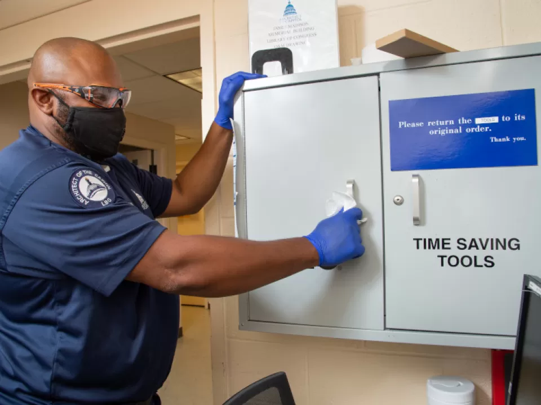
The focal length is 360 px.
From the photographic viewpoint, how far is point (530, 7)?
1.16 meters

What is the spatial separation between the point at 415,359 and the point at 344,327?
1.33 feet

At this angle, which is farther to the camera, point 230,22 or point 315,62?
point 230,22

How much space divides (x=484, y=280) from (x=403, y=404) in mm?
626

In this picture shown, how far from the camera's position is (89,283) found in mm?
869

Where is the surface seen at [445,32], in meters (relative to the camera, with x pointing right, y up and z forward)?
(0.60, 0.58, 1.23)

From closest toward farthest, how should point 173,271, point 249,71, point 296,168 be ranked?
point 173,271 < point 296,168 < point 249,71

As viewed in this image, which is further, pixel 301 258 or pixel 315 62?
pixel 315 62

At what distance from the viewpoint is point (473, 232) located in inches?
37.2

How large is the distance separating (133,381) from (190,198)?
650mm

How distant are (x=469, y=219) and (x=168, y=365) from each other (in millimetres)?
989

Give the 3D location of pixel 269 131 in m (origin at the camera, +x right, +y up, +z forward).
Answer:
(0.00, 0.22, 1.13)

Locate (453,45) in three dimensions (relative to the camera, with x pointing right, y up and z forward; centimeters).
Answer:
(62, 53, 123)

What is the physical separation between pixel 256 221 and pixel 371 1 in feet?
2.96

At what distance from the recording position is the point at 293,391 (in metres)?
1.42

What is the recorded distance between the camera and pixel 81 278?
2.86 ft

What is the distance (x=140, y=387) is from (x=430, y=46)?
1206 mm

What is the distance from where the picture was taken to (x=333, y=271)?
1.07 m

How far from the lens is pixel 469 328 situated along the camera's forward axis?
95 centimetres

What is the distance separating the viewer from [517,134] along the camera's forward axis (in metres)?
0.90

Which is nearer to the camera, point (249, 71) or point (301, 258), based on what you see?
point (301, 258)

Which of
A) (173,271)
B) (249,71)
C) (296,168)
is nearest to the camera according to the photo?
(173,271)

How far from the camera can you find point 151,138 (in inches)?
174
